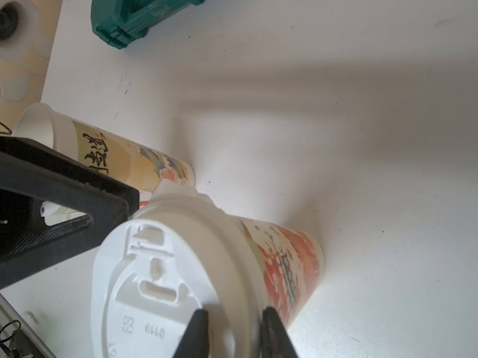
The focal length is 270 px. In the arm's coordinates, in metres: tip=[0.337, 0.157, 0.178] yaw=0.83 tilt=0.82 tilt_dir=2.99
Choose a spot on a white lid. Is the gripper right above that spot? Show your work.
White lid: at (175, 263)
Going straight down, the gripper lands at: (232, 325)
Error right in the image: about -0.025 m
Error up in the image: about 0.018 m
Image right, in the arm's axes = (cos(yaw), sin(yaw)) = (cos(0.83), sin(0.83)) = (0.675, 0.738)
Image up, in the arm's axes = (-sin(yaw), cos(yaw)) = (-0.738, 0.675)
Move = error right * image right + error up * image up = -0.025 * (0.675, 0.738) + 0.018 * (-0.738, 0.675) = (-0.030, -0.006) m
New position = tip + move = (0.337, 0.157) + (-0.030, -0.006) = (0.307, 0.151) m
Distance to move = sqrt((-0.030)^2 + (-0.006)^2) = 0.031 m
Lined up (within 0.02 m)? 0.031 >= 0.02, so no
